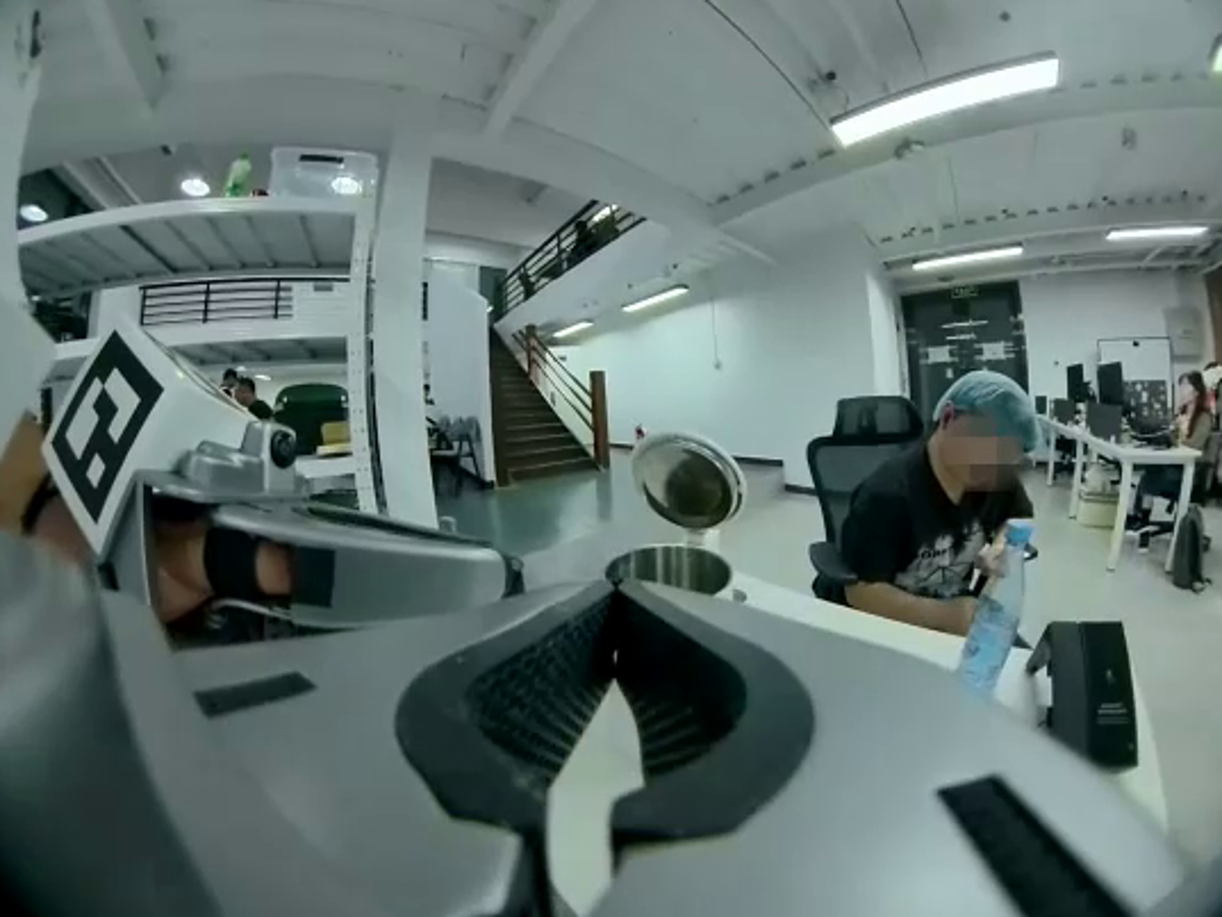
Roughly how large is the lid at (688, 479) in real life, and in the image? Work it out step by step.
True size ≈ 12.4 cm
Edge pixels: (635, 450), (738, 508)
Apparent size = √((738 - 635)² + (508 - 450)²) = 118 px
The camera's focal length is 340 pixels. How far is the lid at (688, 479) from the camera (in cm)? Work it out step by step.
Depth = focal length × true size / apparent size = 340 × 12.4 / 118 = 35.7 cm
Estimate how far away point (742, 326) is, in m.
4.085
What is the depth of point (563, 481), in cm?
395.8
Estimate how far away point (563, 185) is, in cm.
205.2
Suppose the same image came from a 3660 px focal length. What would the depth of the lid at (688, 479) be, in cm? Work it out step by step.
Depth = focal length × true size / apparent size = 3660 × 12.4 / 118 = 384.6 cm
